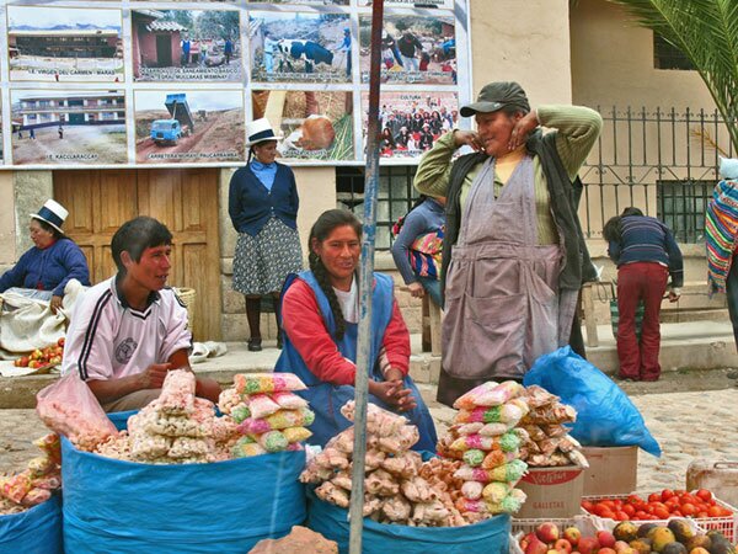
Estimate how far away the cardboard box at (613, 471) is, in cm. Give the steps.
Opposite edges: (584, 472), (637, 472)
True span ≈ 21.9 cm
Span in the image = 637 − 584 = 53 px
Focal length ≈ 950 px
Distance = focal length × true span ÷ span in the image = 950 × 21.9 ÷ 53 = 392.5 cm
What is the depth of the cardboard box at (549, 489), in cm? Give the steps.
Opposite edges: (518, 486), (583, 486)
True span ≈ 24.2 cm
Span in the image = 583 − 518 = 65 px
Distance = focal length × true span ÷ span in the image = 950 × 24.2 ÷ 65 = 353.7 cm
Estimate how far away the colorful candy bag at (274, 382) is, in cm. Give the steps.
Opposite edges: (233, 385), (304, 383)
True span ≈ 23.4 cm
Span in the image = √((304 − 233)² + (385 − 383)²) = 71 px
Distance = focal length × true span ÷ span in the image = 950 × 23.4 ÷ 71 = 313.1 cm
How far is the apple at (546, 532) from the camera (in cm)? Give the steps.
Opposite edges: (536, 532), (559, 532)
True span ≈ 8.3 cm
Span in the image = 559 − 536 = 23 px
Distance = focal length × true span ÷ span in the image = 950 × 8.3 ÷ 23 = 342.8 cm
